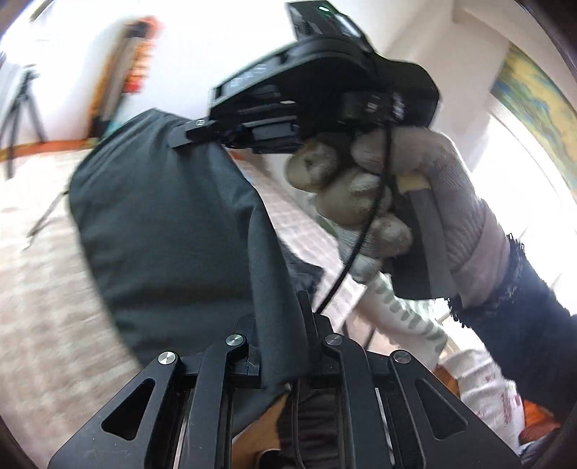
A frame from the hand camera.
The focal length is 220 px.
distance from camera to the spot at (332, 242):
0.58 m
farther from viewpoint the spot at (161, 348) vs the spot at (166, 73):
the spot at (166, 73)
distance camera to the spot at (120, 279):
0.15 m
